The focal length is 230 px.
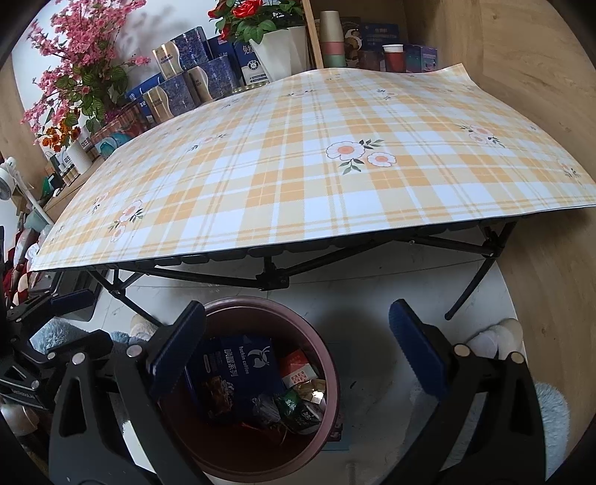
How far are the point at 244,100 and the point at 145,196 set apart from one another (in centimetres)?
35.2

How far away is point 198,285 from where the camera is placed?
76.1 centimetres

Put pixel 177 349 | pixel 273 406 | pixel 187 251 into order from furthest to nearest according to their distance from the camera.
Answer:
pixel 273 406, pixel 187 251, pixel 177 349

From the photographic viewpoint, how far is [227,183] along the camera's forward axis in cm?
21.5

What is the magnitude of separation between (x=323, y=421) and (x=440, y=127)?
1.209 ft

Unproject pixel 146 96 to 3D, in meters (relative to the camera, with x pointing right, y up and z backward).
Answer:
(-0.624, 0.585, -0.649)

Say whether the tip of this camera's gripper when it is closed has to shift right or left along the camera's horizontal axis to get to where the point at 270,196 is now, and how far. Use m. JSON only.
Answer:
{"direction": "left", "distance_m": 0.024}

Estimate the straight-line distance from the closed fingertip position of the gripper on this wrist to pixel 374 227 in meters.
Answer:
0.07

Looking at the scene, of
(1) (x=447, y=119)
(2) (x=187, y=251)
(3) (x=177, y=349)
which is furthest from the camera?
(1) (x=447, y=119)

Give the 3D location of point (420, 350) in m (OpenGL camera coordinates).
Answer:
(0.049, -0.045, -0.076)

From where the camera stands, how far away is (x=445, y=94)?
1.060 feet

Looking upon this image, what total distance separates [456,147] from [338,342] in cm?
51.9

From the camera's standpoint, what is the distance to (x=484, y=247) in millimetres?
295

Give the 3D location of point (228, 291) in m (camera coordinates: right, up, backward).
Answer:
(-0.230, -0.172, -0.721)

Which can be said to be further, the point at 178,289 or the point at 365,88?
the point at 178,289

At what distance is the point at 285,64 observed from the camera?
20.20 inches

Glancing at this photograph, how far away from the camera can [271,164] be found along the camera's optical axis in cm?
22.1

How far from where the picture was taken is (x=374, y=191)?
6.56 inches

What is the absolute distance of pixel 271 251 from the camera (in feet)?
0.52

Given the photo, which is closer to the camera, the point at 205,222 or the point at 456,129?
the point at 205,222

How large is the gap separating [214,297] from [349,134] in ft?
2.19

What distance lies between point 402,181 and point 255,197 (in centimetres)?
12.2

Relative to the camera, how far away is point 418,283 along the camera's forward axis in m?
0.60

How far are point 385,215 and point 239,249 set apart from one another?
0.341 ft

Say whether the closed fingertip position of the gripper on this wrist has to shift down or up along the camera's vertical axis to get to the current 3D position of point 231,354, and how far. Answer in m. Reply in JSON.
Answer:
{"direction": "down", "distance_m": 0.143}

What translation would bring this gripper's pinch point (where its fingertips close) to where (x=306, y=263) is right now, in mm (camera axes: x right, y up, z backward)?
(11, 0, -213)

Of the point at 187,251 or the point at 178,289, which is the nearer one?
the point at 187,251
